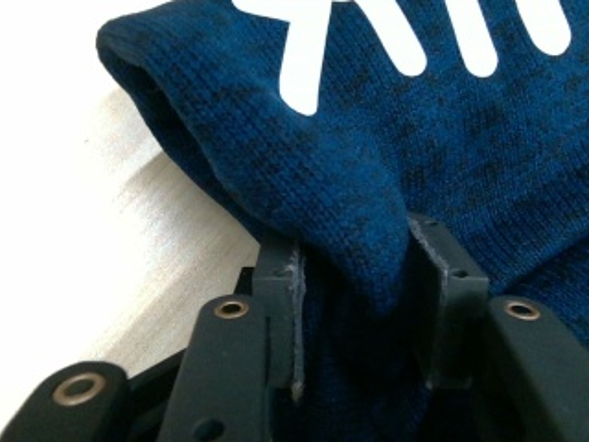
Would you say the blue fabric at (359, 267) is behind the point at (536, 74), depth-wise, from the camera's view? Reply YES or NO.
NO
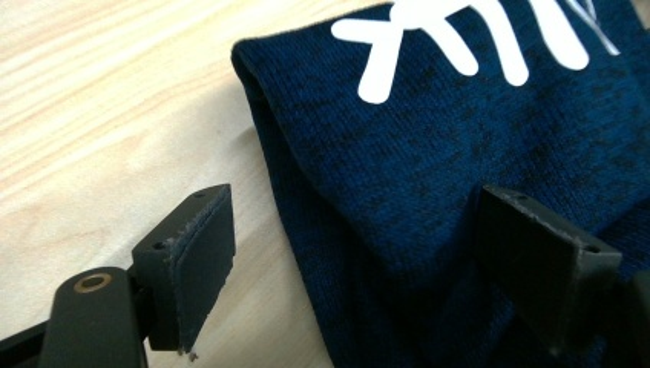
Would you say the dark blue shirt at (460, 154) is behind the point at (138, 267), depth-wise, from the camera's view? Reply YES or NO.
YES
